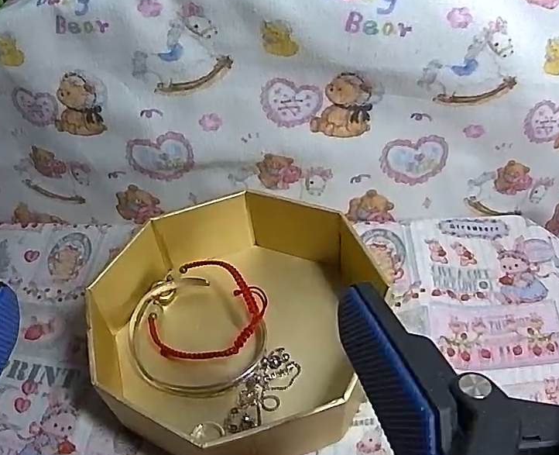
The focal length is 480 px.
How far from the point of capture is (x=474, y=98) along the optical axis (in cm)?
20.2

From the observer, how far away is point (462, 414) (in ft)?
0.26

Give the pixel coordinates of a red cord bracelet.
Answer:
(242, 318)

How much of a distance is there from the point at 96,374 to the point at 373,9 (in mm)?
176

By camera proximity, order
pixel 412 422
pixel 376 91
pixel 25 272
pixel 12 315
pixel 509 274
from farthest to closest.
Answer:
1. pixel 25 272
2. pixel 509 274
3. pixel 376 91
4. pixel 12 315
5. pixel 412 422

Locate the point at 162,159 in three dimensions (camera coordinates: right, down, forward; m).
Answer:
(-0.060, -0.035, 0.238)

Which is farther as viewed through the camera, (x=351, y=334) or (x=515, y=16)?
(x=515, y=16)

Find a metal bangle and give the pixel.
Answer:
(157, 373)

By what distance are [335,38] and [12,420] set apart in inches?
8.82

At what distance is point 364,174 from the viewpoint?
0.24m

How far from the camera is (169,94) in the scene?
8.42 inches

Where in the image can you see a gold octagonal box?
[335, 419]

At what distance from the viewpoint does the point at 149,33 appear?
0.19 meters

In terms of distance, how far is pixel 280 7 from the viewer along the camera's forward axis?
0.578 feet

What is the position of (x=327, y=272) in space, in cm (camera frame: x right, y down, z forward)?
(2.4, 2.3, 23.8)

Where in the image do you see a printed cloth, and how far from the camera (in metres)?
[529,318], 0.208 metres

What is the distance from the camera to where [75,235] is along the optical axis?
270 mm

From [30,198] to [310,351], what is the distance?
197 millimetres

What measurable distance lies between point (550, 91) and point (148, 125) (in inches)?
7.87

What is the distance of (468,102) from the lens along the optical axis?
204 mm

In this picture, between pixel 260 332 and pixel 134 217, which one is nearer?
pixel 260 332
